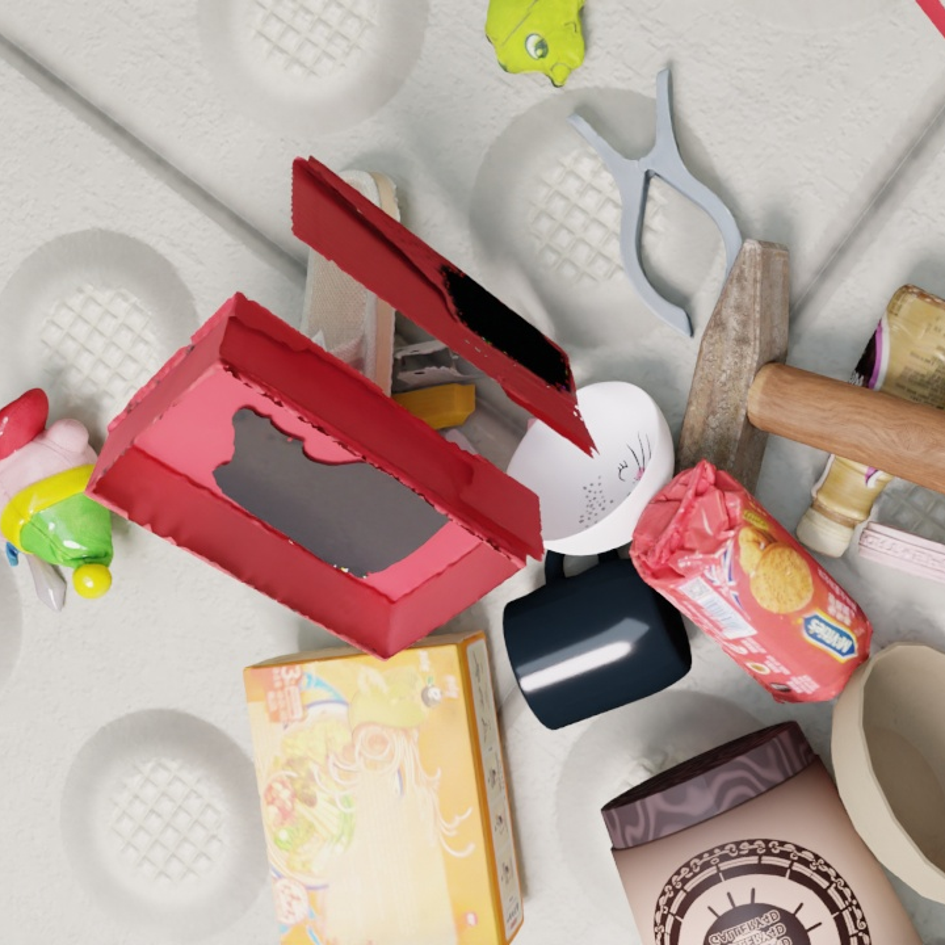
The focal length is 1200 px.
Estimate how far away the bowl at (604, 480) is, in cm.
74.0
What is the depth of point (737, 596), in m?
0.66
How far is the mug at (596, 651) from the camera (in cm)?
75.1
